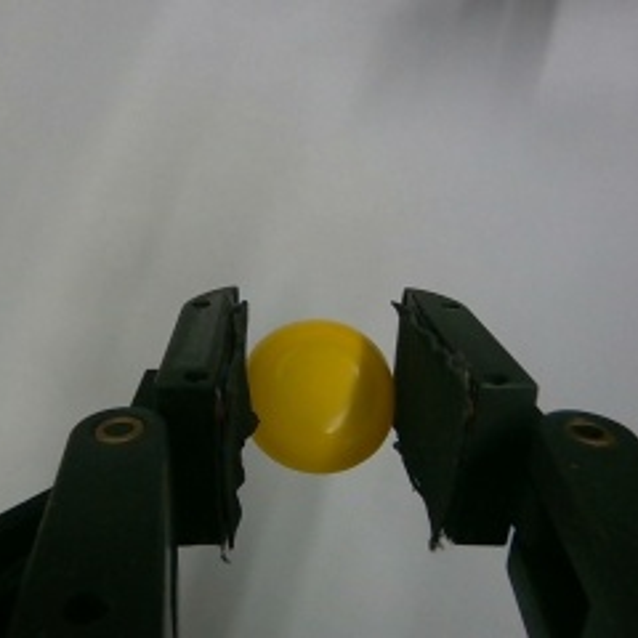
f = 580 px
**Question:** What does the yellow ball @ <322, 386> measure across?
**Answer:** 2 centimeters

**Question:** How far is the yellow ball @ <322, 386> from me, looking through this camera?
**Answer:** 9 centimeters

